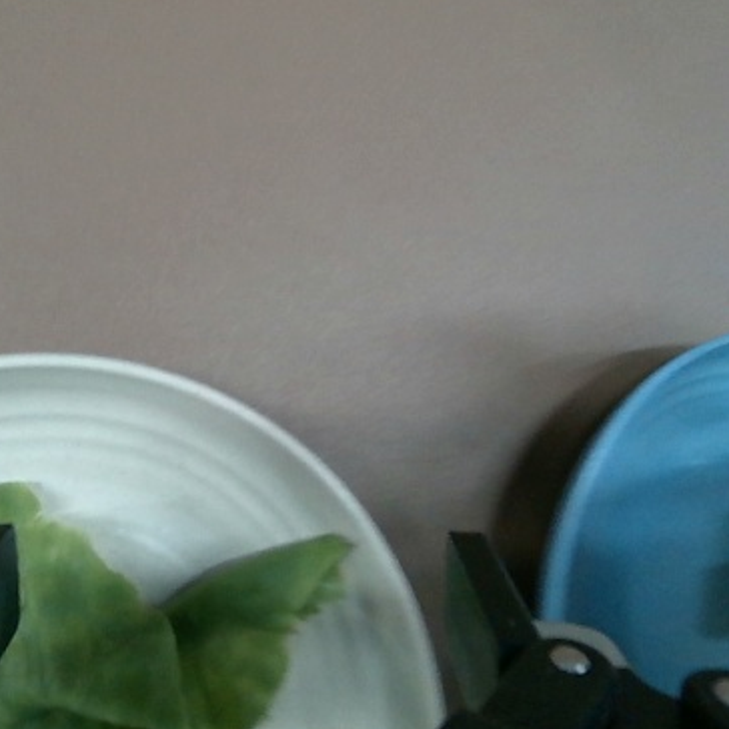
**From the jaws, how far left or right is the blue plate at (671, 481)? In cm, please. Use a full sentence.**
To be in line with the blue plate at (671, 481), the fingertips should slide 14 cm right.

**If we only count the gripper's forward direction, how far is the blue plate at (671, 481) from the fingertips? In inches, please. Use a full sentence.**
The gripper's remaining advance to be level with the blue plate at (671, 481) is 3 in.

